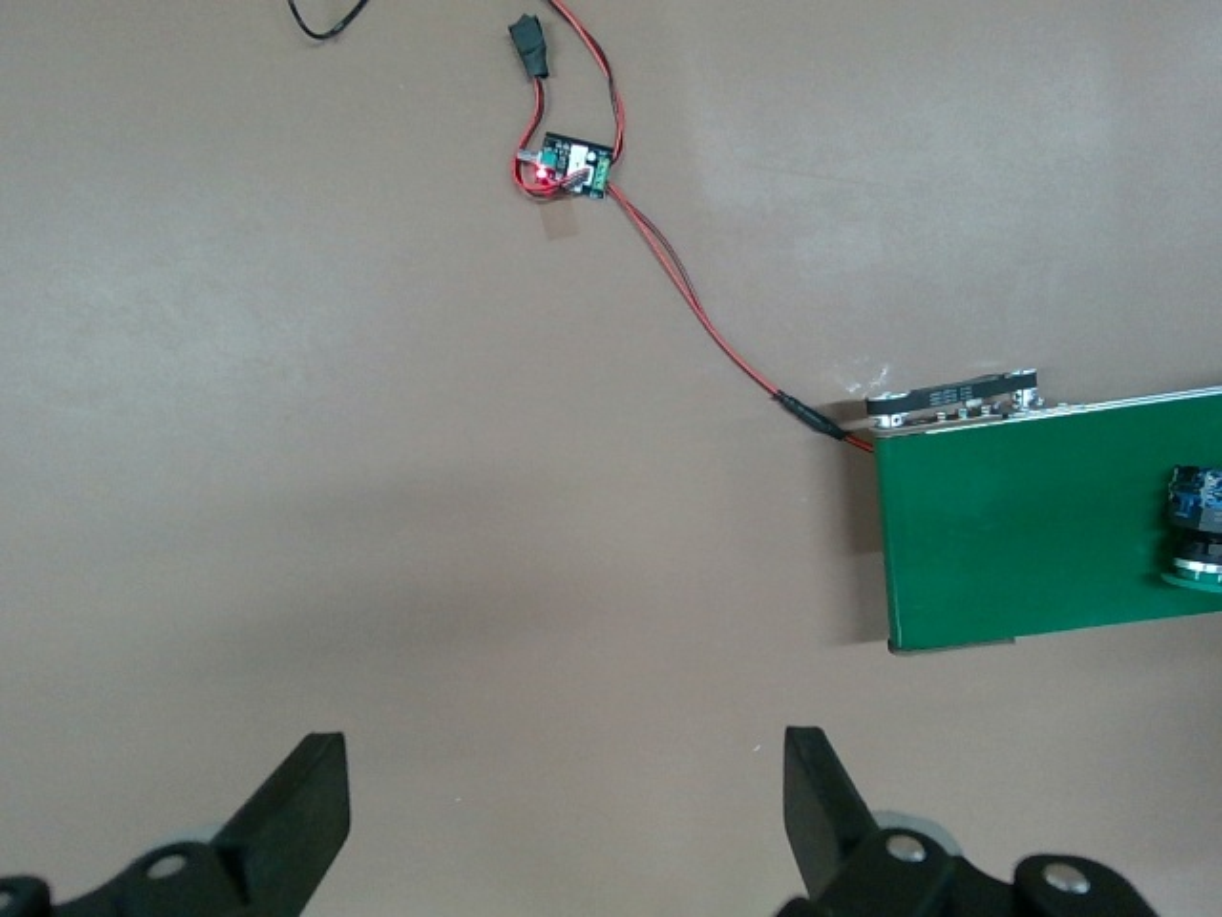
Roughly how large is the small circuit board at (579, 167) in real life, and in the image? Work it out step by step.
Physical size ≈ 5.0 cm
Endpoints: (538, 157), (608, 174)
Apparent size = √((608 - 538)² + (174 - 157)²) = 72 px
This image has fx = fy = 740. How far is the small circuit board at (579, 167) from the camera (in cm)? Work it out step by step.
Depth = focal length × physical size / apparent size = 740 × 5.0 / 72 = 51.4 cm
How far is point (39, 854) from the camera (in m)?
0.631
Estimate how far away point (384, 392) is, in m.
0.552
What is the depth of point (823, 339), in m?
0.536
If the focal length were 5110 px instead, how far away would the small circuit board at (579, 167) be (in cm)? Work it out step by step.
Depth = focal length × physical size / apparent size = 5110 × 5.0 / 72 = 354.9 cm
